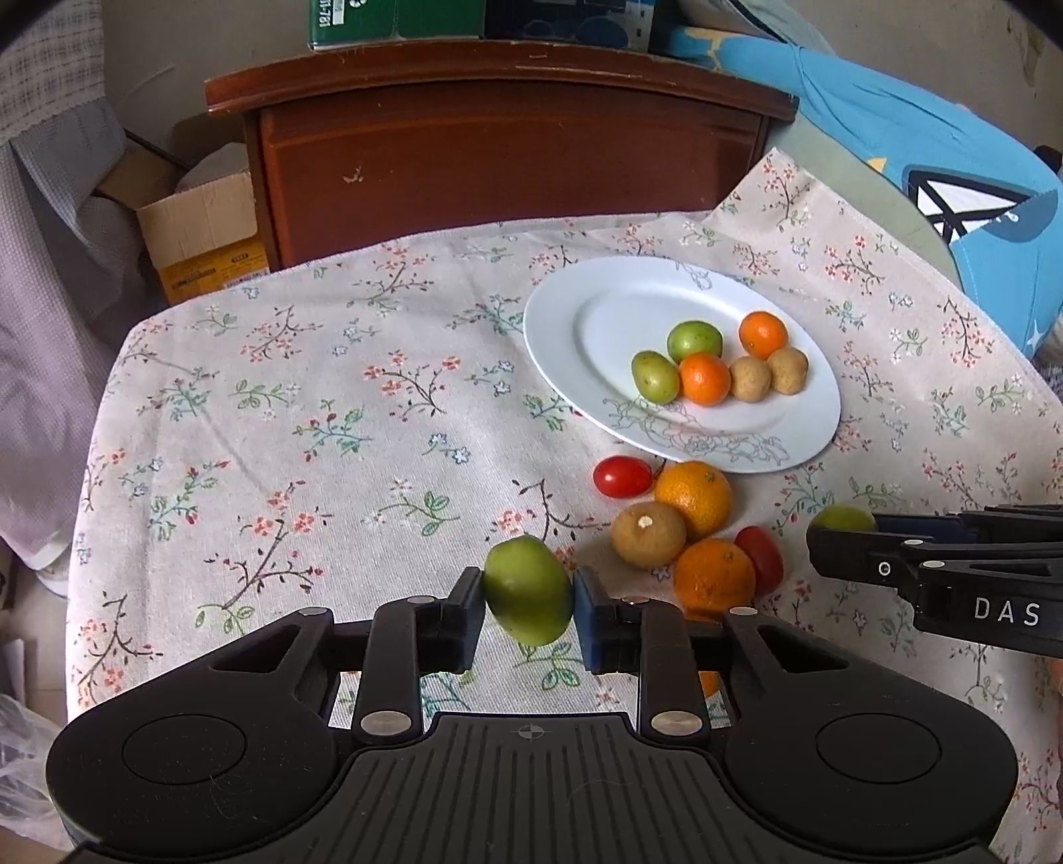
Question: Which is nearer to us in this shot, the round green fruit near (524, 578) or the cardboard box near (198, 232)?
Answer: I'd say the round green fruit.

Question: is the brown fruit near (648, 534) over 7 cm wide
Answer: nope

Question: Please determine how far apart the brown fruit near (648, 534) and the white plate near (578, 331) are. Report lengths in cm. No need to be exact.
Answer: It comes to 15 cm.

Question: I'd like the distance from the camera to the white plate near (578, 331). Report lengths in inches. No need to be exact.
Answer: Looks like 11 in.

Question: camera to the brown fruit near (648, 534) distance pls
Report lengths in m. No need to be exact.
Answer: 0.19 m from the camera.

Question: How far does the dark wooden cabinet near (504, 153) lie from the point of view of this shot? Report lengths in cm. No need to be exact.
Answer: It's about 32 cm away.

